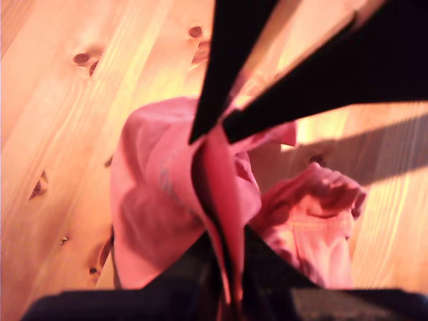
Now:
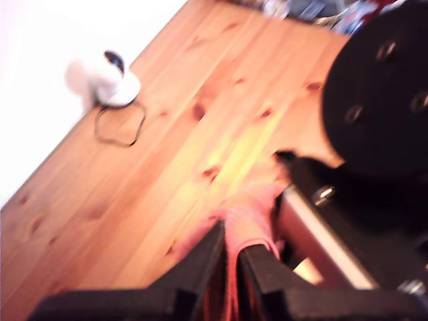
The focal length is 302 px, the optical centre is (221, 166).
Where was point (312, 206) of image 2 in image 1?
moved
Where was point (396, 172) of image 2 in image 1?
moved
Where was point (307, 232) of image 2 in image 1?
moved
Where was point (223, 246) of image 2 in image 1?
on the gripper
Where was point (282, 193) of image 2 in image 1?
moved
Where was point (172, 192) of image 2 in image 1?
[24, 96]
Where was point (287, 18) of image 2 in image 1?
out of view
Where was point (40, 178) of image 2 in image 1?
out of view
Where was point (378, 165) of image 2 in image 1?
moved
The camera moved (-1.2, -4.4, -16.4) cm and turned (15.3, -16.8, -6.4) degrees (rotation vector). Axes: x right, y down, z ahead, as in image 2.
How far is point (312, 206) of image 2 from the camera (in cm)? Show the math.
In image 1: it moved, so can't triangulate
Depth by eye ≈ 12.2 cm
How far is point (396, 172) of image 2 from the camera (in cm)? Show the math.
In image 1: it moved, so can't triangulate
Depth by eye ≈ 9.8 cm
